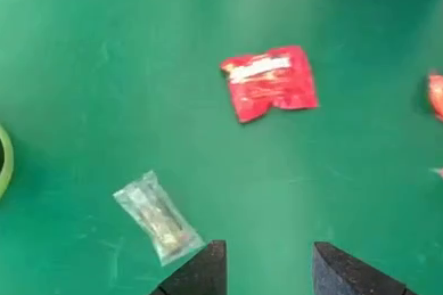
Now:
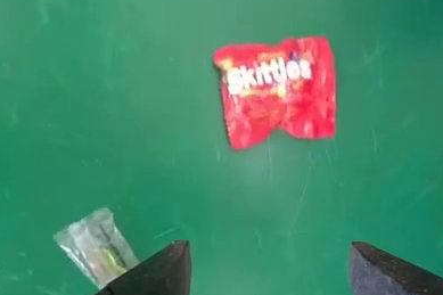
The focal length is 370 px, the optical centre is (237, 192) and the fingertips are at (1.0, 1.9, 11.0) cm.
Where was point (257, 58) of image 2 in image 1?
[251, 60]
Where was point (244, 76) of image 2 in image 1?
[243, 71]
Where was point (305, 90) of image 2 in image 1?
[289, 76]
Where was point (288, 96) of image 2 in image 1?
[277, 82]
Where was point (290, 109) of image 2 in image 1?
[280, 90]
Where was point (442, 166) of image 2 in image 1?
[407, 118]
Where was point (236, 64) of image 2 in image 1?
[236, 65]
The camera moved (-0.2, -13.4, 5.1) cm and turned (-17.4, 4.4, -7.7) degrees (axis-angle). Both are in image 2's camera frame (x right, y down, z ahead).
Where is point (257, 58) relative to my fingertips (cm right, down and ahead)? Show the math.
In image 1: (251, 60)
Lens distortion: small
Without the rotation = (251, 60) rotated by (17.4, -4.4, 7.7) degrees = (252, -85)
Disparity in y = -85 - 58 = -143 px
Pixels from centre = -85 - 192 = -277 px
Depth = (focal length * move down - pixels from centre * move ahead) / disparity = (370 * (-13.4) - (-277) * 5.1) / (-143) = (-4958 - (-1412.7)) / (-143) = -3545.3 / (-143) = 24.8 cm
Right of the camera = (x - centre x) * depth / focal length = (257 - 237) * 24.8 / 370 = 1.3 cm
Down from the camera = (y - centre y) * depth / focal length = (58 - 192) * 24.8 / 370 = -9.0 cm
Offset = (right, down, depth) - fingertips = (1.3, -9.0, 24.8) - (1.0, 1.9, 11.0) = (0.3, -10.9, 13.8) cm
If I closed now, would that point be between the fingertips? no
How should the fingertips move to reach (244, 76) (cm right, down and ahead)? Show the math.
In image 1: (243, 71)
Lens distortion: small
Without the rotation = (243, 71) rotated by (17.4, -4.4, 7.7) degrees = (240, -71)
Disparity in y = -71 - 76 = -147 px
Pixels from centre = -71 - 192 = -263 px
Depth = (focal length * move down - pixels from centre * move ahead) / disparity = (370 * (-13.4) - (-263) * 5.1) / (-147) = (-4958 - (-1341.3)) / (-147) = -3616.7 / (-147) = 24.6 cm
Right of the camera = (x - centre x) * depth / focal length = (244 - 237) * 24.6 / 370 = 0.5 cm
Down from the camera = (y - centre y) * depth / focal length = (76 - 192) * 24.6 / 370 = -7.7 cm
Offset = (right, down, depth) - fingertips = (0.5, -7.7, 24.6) - (1.0, 1.9, 11.0) = (-0.5, -9.6, 13.6) cm
If I closed now, would that point be between the fingertips? no
